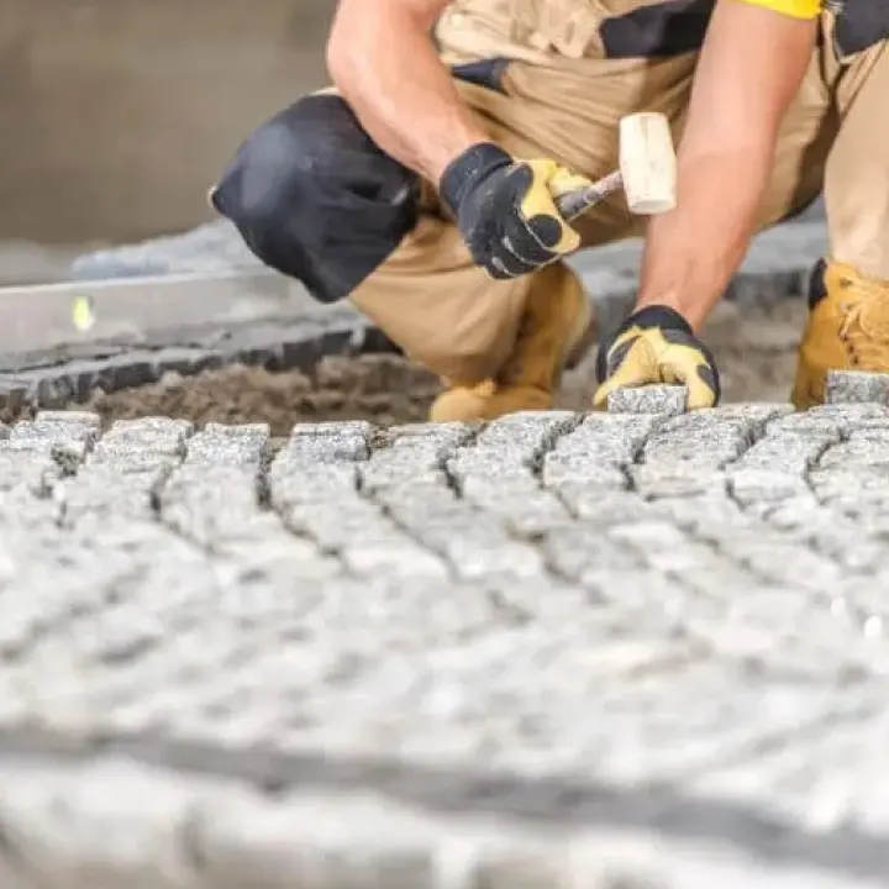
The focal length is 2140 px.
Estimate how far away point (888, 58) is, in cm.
257.8
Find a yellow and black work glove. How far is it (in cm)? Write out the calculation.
Location: (509, 209)
Opposite edges: (456, 159), (561, 256)
Size in pixels = sqrt((561 - 456)^2 + (256 - 159)^2) = 143 px
True size ≈ 14.6 cm
Depth = focal length * true size / size in pixels = 2140 * 14.6 / 143 = 218.5 cm
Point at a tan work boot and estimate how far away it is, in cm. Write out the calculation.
Location: (531, 353)
Opposite edges: (471, 421), (583, 292)
Size in pixels = sqrt((583 - 471)^2 + (421 - 292)^2) = 171 px
True size ≈ 23.0 cm
Depth = focal length * true size / size in pixels = 2140 * 23.0 / 171 = 287.8 cm
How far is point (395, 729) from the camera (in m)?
1.34
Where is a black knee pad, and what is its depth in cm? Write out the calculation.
Location: (319, 196)
Opposite edges: (252, 135), (383, 261)
Size in pixels = sqrt((383 - 252)^2 + (261 - 135)^2) = 182 px
True size ≈ 21.8 cm
Depth = focal length * true size / size in pixels = 2140 * 21.8 / 182 = 256.3 cm
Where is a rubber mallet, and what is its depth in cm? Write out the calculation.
Location: (634, 171)
Opposite edges: (568, 220), (672, 136)
Size in pixels = sqrt((672 - 568)^2 + (220 - 136)^2) = 134 px
True size ≈ 13.1 cm
Depth = focal length * true size / size in pixels = 2140 * 13.1 / 134 = 209.2 cm
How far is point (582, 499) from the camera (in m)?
1.65
